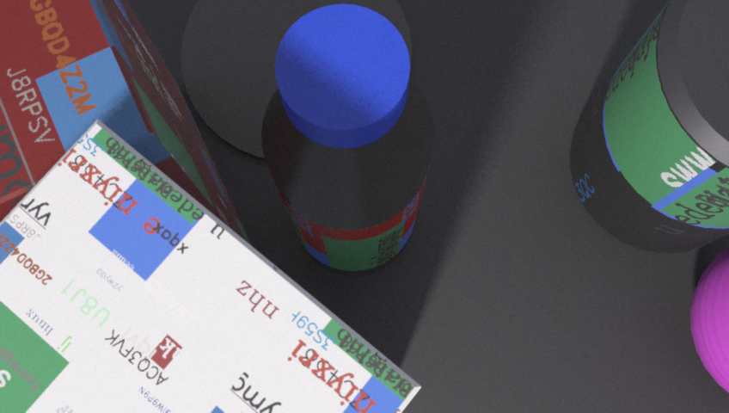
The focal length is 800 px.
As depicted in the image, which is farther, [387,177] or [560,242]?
[560,242]

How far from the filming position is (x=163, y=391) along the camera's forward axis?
0.405 feet

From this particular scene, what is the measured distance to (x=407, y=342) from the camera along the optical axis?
314mm

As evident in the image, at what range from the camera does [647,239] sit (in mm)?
303

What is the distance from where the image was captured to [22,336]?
125mm

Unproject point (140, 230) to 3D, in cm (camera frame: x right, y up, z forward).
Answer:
(-3.6, -0.4, 12.9)

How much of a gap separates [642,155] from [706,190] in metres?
0.023

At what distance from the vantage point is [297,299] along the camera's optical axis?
0.127 metres

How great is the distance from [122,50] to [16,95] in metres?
0.026

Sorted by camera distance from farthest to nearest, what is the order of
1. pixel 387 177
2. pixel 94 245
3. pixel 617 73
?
1. pixel 617 73
2. pixel 387 177
3. pixel 94 245

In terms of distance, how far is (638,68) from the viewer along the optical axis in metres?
0.244

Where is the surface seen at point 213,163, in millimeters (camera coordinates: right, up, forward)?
(-62, 17, 327)

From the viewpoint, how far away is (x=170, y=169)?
18.1cm

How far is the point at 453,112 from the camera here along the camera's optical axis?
33.6 centimetres

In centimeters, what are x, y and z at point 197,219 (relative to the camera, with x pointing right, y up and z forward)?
(-2.7, -0.2, 13.0)

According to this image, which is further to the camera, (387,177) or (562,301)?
(562,301)

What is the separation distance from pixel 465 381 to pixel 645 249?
0.290ft

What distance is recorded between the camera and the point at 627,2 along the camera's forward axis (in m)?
0.348

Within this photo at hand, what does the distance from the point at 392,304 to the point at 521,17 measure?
13.7 centimetres

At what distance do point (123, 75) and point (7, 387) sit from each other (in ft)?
0.220

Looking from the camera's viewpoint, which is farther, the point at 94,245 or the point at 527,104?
the point at 527,104

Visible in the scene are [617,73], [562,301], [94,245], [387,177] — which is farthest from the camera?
[562,301]

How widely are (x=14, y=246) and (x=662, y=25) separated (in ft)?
0.603
